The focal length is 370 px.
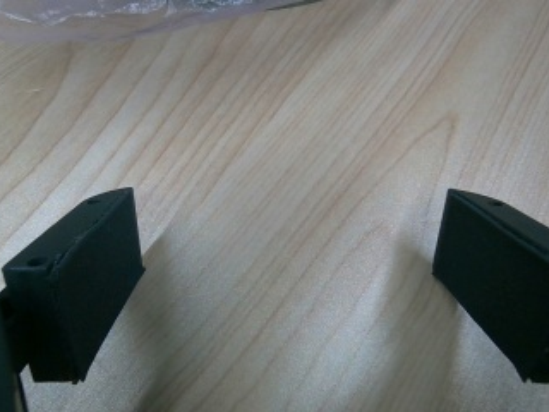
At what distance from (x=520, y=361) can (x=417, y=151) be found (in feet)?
0.224

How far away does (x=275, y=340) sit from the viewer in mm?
94

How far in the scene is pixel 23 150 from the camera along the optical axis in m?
0.115

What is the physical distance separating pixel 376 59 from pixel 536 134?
0.059 metres

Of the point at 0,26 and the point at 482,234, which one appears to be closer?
the point at 482,234

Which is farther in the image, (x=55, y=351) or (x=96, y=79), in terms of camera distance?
(x=96, y=79)

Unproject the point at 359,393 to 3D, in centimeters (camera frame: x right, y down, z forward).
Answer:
(2.0, 4.5, 8.9)

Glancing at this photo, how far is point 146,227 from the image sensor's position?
10.5 cm

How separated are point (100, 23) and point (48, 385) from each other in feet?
0.403

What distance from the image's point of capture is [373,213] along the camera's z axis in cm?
11.0

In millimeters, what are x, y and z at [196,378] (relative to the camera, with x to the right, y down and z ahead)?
(-19, 42, 89)

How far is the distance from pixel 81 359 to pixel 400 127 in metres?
0.110

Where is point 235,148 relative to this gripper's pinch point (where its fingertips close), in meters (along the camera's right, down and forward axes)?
(-0.017, -0.026, 0.004)

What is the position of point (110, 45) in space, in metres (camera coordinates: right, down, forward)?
(-0.061, -0.060, 0.135)

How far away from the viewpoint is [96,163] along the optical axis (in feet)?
0.373

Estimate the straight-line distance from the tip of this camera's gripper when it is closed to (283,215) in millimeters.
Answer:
7

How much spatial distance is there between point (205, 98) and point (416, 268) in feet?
0.281

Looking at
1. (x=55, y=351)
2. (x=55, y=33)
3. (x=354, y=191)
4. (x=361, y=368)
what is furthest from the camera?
(x=55, y=33)

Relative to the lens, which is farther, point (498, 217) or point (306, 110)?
point (306, 110)

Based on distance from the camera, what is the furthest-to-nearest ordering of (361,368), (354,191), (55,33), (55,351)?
(55,33)
(354,191)
(361,368)
(55,351)

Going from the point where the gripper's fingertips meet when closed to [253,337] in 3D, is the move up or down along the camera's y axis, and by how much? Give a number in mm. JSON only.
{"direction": "down", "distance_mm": 26}

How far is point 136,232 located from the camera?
88mm

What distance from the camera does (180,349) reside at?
0.092 meters

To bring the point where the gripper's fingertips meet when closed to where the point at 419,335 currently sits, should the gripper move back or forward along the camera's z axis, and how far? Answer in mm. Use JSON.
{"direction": "back", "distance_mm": 18}

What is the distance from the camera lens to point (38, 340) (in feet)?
0.199

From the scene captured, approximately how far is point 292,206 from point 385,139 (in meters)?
0.039

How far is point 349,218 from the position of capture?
0.109m
